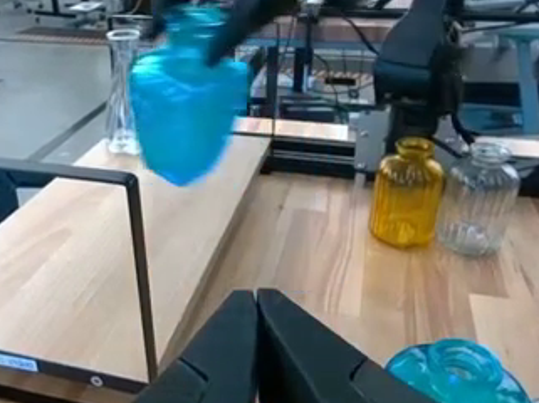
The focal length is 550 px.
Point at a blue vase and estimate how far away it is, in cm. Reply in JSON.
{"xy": [190, 96], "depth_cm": 37.4}
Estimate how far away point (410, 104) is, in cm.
58.6
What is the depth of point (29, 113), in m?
3.471
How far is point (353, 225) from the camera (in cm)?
56.2
